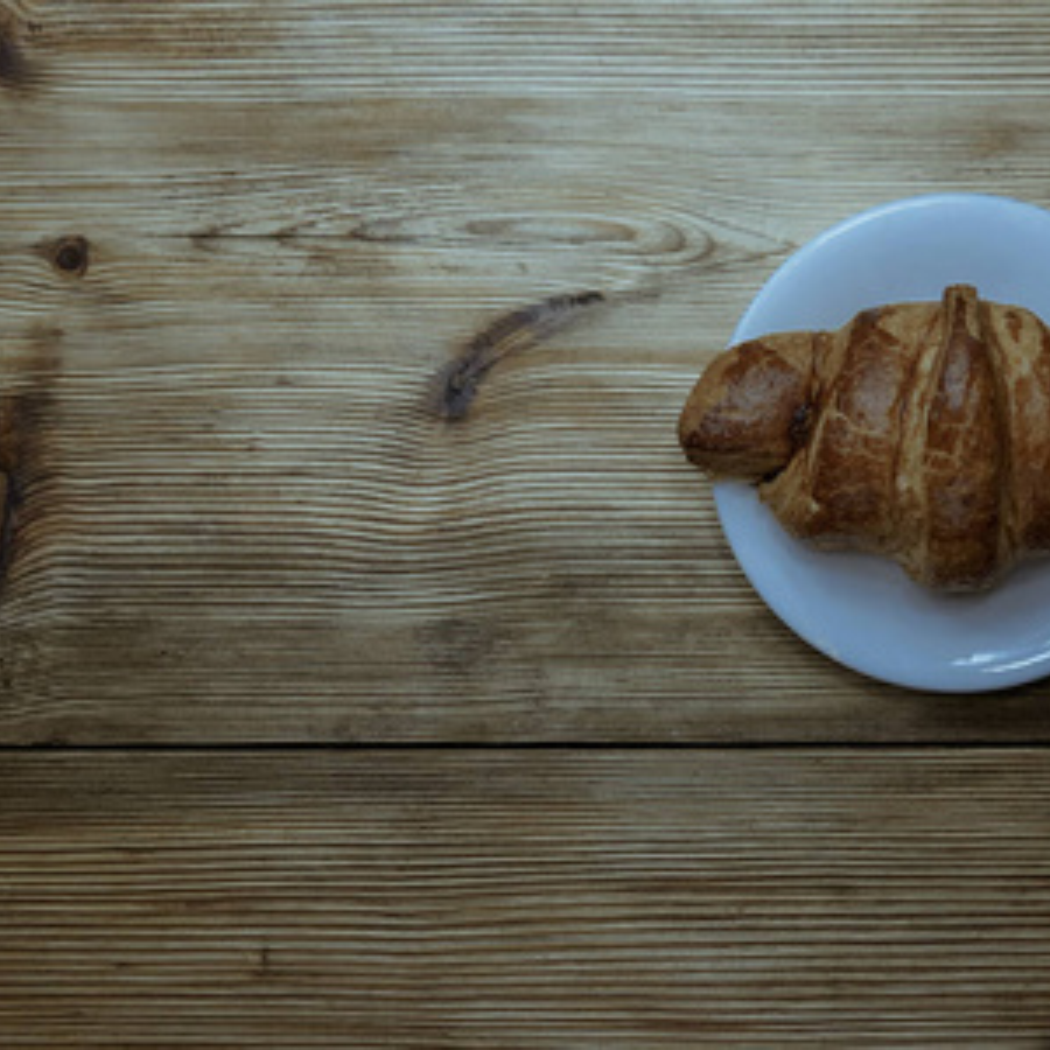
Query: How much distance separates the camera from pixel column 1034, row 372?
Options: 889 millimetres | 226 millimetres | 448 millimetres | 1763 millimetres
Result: 448 millimetres
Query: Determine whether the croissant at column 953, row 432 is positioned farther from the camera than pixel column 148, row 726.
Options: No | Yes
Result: No
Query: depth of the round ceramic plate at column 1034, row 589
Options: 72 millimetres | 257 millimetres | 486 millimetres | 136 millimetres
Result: 486 millimetres
